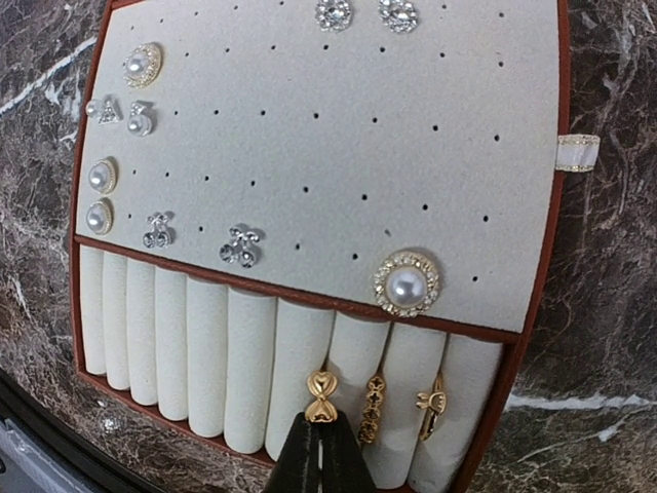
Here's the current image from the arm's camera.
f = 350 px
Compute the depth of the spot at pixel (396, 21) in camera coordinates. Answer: 0.073 m
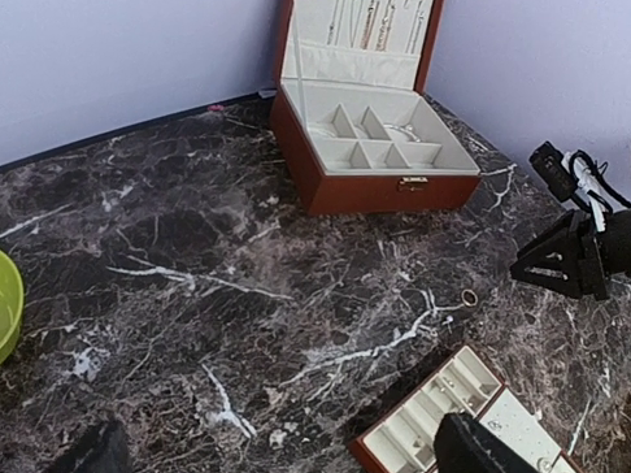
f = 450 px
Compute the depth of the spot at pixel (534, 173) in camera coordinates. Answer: 0.771 m
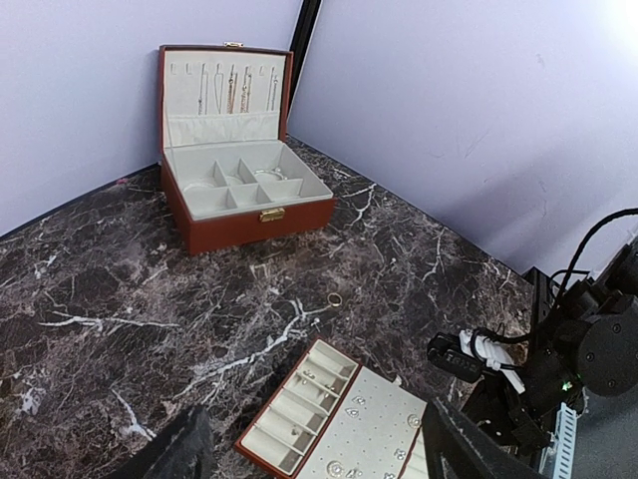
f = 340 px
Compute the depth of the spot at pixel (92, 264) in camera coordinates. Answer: 0.377 m
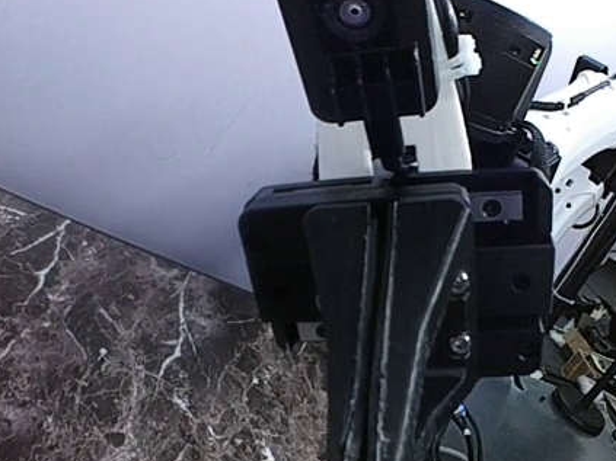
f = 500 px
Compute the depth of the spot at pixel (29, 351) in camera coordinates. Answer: 0.388 m
